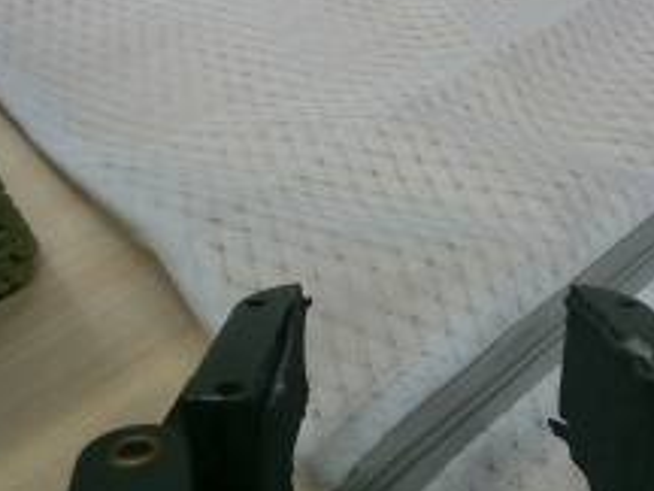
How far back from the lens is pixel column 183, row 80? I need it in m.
Roughly 0.204 meters.

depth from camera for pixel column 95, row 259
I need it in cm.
That's 15.8 centimeters.

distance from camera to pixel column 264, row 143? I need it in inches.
It's about 7.3 inches away.

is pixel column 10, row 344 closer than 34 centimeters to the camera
Yes

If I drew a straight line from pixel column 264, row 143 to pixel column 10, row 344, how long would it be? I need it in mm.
~81 millimeters

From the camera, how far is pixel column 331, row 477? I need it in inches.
4.7 inches.

